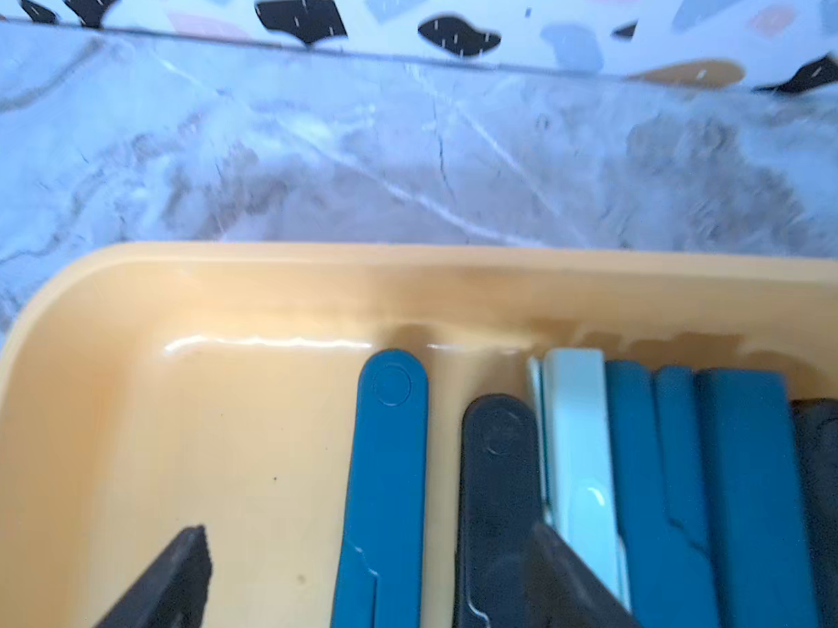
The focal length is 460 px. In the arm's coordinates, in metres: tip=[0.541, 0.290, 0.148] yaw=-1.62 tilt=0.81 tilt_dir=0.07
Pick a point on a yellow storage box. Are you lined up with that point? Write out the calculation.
Yellow storage box: at (218, 423)
Spot straight below the gripper: (400, 512)
Gap right in the picture ≈ -0.091 m
Gap up in the picture ≈ 0.034 m
Picture right, in the arm's axes = (cos(yaw), sin(yaw)) = (cos(-1.62), sin(-1.62)) = (-0.049, -0.999)
Picture up, in the arm's axes = (-sin(yaw), cos(yaw)) = (0.999, -0.049)
Move = gap right · picture right + gap up · picture up = -0.091 · (-0.049, -0.999) + 0.034 · (0.999, -0.049) = (0.038, 0.089) m
Target = tip + move = (0.541, 0.290) + (0.038, 0.089) = (0.579, 0.379) m
Length of the move = √(0.038² + 0.089²) = 0.097 m
Lined up (within 0.02 m)? 0.097 ≥ 0.02, so no
